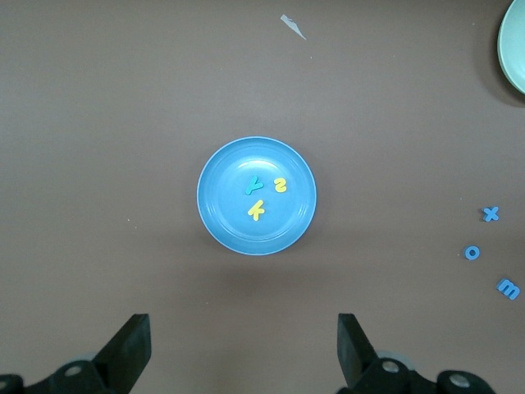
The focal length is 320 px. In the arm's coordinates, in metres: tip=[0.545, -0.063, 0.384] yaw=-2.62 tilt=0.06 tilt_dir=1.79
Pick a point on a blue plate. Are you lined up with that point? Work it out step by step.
Blue plate: pixel (256, 188)
Where the gripper would land: (263, 204)
Error right in the picture ≈ -0.011 m
Error up in the picture ≈ 0.028 m
Picture right, in the arm's axes = (cos(yaw), sin(yaw)) = (cos(-2.62), sin(-2.62)) = (-0.867, -0.498)
Picture up, in the arm's axes = (-sin(yaw), cos(yaw)) = (0.498, -0.867)
Move = error right × picture right + error up × picture up = -0.011 × (-0.867, -0.498) + 0.028 × (0.498, -0.867) = (0.023, -0.019) m
Goal = tip + move = (0.545, -0.063) + (0.023, -0.019) = (0.568, -0.082) m
Length of the move = √(0.023² + (-0.019)²) = 0.030 m
Lined up (within 0.02 m)? 0.030 ≥ 0.02, so no
